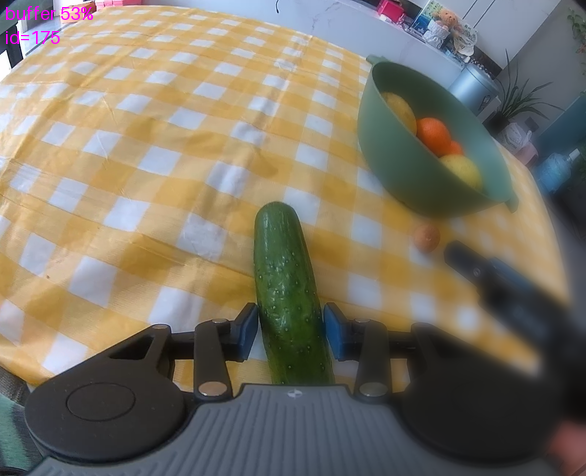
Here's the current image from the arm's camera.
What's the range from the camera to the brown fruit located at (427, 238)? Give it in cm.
~22.7 cm
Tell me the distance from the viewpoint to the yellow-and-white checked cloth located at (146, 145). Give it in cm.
~19.9 cm
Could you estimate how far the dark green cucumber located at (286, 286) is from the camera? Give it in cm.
~13.7 cm
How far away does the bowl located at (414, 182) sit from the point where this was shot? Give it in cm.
~21.3 cm
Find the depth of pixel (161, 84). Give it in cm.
~23.5 cm
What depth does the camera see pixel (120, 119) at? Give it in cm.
~20.2 cm
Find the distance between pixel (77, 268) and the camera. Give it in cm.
~14.3 cm
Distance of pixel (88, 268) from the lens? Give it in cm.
~14.5 cm
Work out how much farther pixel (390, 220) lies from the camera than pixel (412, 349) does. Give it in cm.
~15.8 cm
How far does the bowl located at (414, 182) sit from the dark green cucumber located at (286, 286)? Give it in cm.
~15.0 cm
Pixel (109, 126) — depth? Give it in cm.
~19.5 cm
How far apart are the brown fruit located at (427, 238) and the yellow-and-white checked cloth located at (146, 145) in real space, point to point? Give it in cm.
~26.0 cm
